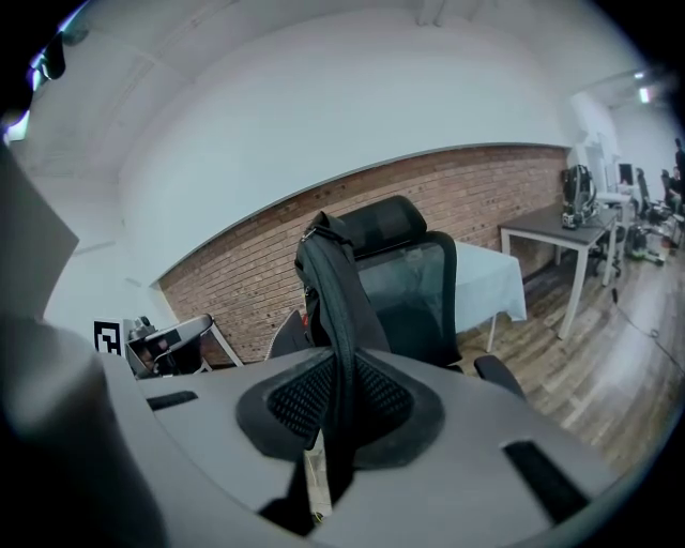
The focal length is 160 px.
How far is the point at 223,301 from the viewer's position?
4.461 ft

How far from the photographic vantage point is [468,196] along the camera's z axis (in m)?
0.997

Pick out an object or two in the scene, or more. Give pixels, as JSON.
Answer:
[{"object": "pale tag", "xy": [316, 485]}]

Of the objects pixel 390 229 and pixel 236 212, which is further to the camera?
pixel 236 212

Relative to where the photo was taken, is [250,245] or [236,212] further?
[250,245]

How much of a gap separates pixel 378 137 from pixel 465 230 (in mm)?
933

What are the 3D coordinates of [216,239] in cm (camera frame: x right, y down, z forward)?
(-109.3, -26.4, 117.8)

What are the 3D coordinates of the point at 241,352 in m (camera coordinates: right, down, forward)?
(-1.168, 0.953, 1.557)

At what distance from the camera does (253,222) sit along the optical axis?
1127 millimetres

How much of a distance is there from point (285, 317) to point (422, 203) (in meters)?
1.437

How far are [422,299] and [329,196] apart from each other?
89.1 cm

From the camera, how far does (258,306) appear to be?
1347 mm

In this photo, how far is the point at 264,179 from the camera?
0.912 m

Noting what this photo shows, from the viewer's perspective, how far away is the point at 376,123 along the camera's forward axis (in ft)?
2.585

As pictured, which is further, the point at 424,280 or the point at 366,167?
the point at 366,167

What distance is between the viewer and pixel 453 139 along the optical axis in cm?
77.9

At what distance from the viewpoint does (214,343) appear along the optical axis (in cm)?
154.0

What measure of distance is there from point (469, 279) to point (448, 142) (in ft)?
3.011
